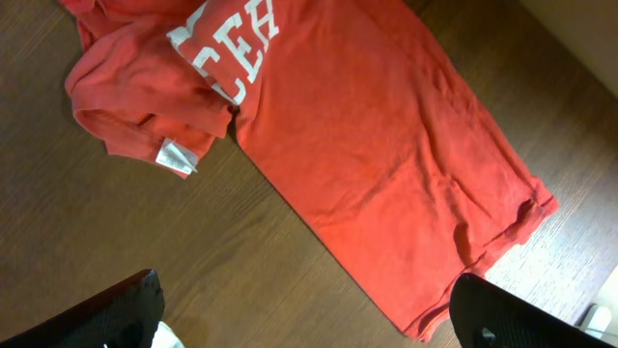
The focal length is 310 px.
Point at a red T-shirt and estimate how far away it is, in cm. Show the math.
Pixel: (370, 135)
Endpoints: (286, 199), (437, 43)
Size in pixels = √((437 - 286)² + (199 - 43)²) = 217 px
Actual size ≈ 23.6 cm
Distance = focal length · actual size / size in pixels = 310 · 23.6 / 217 = 33.7 cm
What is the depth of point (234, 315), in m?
0.327
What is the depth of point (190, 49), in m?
0.245
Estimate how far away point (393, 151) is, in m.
0.341
